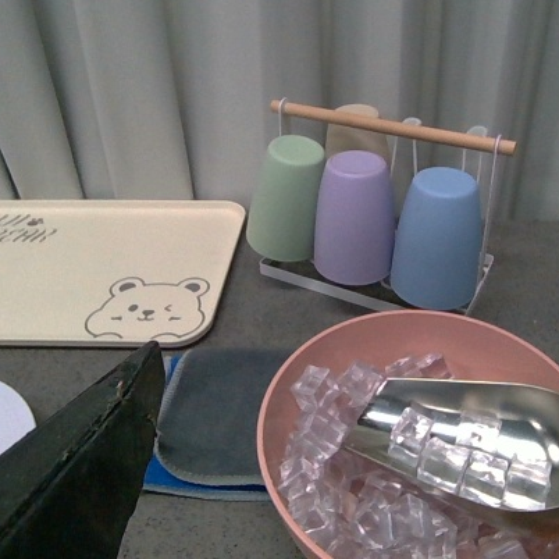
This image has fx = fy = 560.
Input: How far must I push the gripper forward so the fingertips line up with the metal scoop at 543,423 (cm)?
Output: 14.3 centimeters along the approach axis.
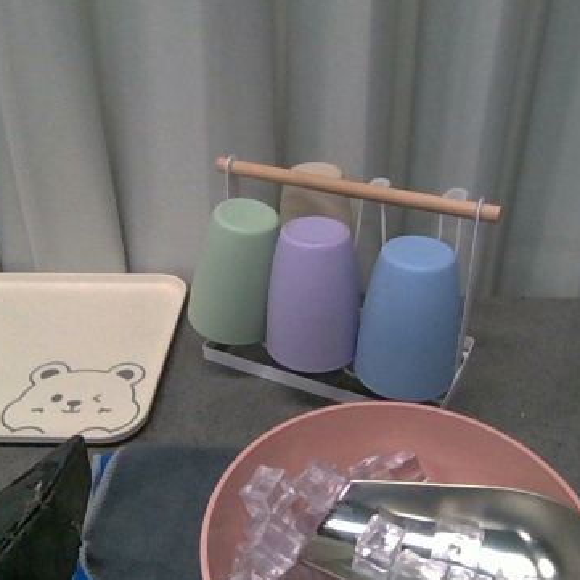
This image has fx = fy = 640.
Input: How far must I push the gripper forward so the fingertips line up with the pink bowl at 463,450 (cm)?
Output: 22.1 centimeters along the approach axis.
